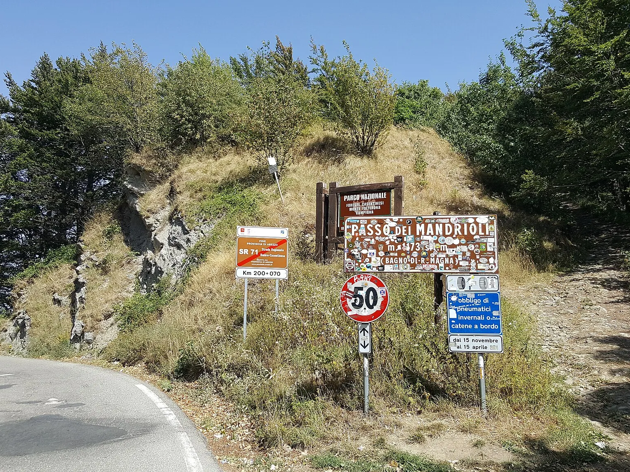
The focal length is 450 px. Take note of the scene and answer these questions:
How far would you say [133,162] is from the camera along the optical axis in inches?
900

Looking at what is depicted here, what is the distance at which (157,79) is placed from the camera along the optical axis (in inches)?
988

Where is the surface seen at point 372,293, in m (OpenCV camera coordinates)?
(0.83, 0.84, 6.68)

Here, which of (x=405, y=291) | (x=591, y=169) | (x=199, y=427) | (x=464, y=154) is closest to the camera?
(x=199, y=427)

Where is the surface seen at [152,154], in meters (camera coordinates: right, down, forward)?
(-8.26, -4.16, 22.83)

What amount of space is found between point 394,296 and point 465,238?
6.55ft

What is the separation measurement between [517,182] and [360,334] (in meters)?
15.0

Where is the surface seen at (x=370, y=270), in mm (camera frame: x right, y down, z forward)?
(904, 564, 7523)

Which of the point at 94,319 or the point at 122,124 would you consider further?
the point at 122,124

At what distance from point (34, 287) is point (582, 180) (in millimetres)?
25610

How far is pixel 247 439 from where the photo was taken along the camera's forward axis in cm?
627

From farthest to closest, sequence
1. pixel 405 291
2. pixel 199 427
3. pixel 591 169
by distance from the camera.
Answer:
1. pixel 591 169
2. pixel 405 291
3. pixel 199 427

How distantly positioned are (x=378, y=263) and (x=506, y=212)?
12.8 m

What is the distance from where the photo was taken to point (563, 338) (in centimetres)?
933

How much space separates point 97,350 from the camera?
51.8ft

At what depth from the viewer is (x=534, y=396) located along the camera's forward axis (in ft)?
20.6

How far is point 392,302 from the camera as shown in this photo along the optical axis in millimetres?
8310

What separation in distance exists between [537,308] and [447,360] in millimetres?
5506

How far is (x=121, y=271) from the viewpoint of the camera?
67.3 feet

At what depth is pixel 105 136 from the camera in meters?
25.2

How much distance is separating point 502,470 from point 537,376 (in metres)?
2.24

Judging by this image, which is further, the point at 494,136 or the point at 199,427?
the point at 494,136

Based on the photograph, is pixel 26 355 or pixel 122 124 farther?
pixel 122 124
